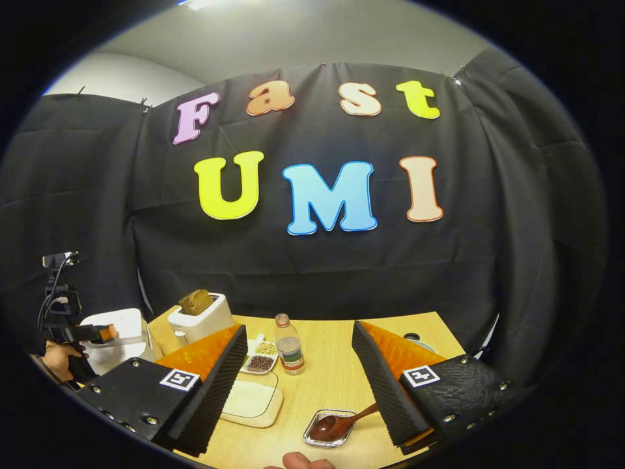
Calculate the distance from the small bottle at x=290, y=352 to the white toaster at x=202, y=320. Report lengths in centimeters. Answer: 23.8
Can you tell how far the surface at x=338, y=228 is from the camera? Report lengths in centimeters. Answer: 72.5
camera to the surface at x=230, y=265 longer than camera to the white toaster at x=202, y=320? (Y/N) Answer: Y.
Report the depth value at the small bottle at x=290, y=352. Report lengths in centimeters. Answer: 36.9
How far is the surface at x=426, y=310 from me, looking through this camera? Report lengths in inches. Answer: 27.7
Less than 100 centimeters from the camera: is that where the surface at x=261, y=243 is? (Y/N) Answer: Y.
